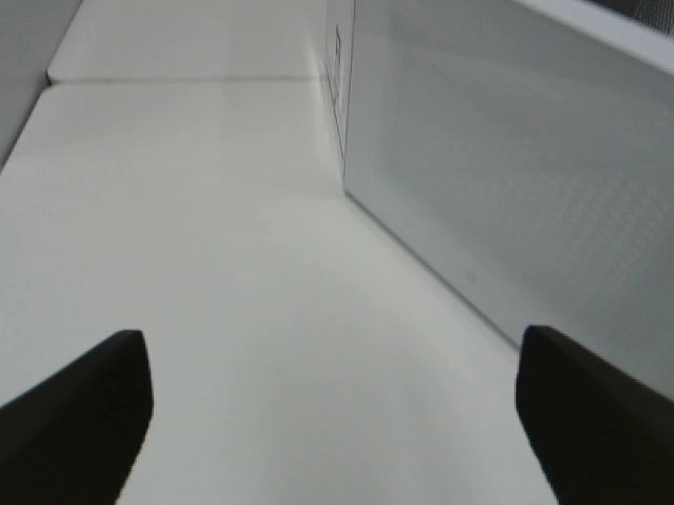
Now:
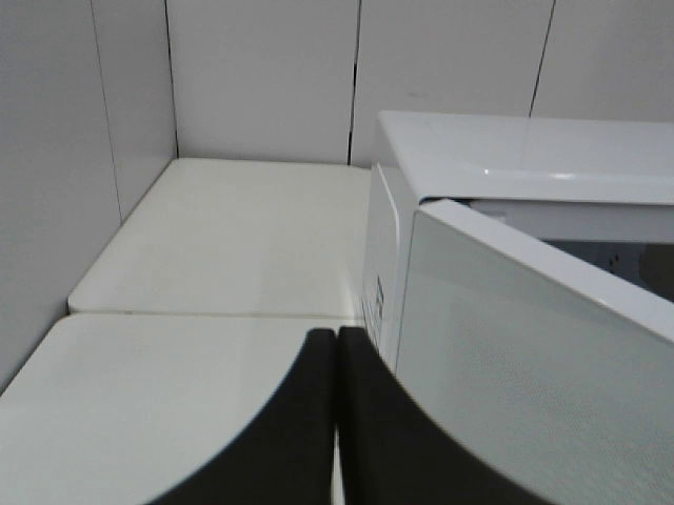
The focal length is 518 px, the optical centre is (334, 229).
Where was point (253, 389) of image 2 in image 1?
[232, 138]
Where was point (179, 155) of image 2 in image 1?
out of view
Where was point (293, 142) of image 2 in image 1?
out of view
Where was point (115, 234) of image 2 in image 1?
[76, 10]
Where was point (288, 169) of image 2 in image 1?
out of view
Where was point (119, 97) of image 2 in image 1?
out of view
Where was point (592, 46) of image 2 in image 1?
out of view
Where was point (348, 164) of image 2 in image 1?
out of view
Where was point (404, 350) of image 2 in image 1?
[356, 80]
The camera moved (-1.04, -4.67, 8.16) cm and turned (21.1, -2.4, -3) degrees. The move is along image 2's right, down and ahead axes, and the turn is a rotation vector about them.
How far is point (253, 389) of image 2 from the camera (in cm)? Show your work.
Same point in image 1: (232, 138)
Lens distortion: small
Without the rotation = (232, 138) rotated by (-21.1, 2.4, 3) degrees = (254, 326)
Shift in y = 326 − 389 = -63 px
Pixels from centre = 326 − 229 = 97 px
Depth = (focal length × move down − pixels from centre × move ahead) ÷ shift = (518 × (-4.67) − 97 × 8.16) ÷ (-63) = (-2419.06 − 791.52) ÷ (-63) = -3210.58 ÷ (-63) = 51.0 cm
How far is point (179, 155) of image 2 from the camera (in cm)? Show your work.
Same point in image 1: out of view, so can't triangulate
Estimated depth ≈ 102.9 cm
